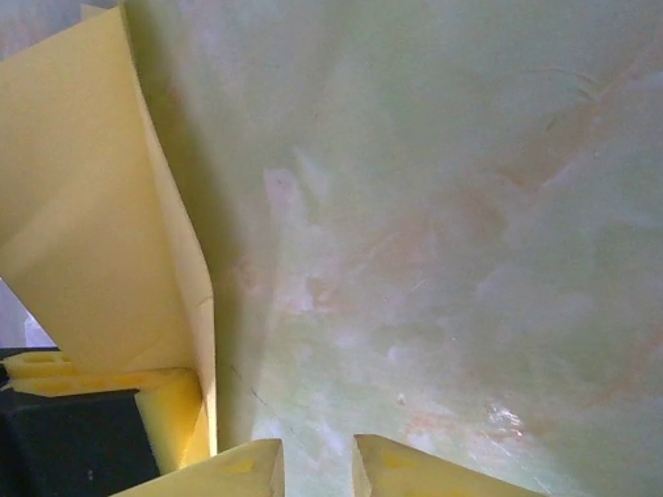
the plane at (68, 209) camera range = 0.15 m.
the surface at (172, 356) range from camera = 0.17 m.
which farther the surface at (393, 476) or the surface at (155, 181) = The surface at (155, 181).
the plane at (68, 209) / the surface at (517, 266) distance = 0.13 m.
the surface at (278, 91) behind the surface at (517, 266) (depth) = 0.03 m.
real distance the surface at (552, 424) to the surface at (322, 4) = 0.09 m.
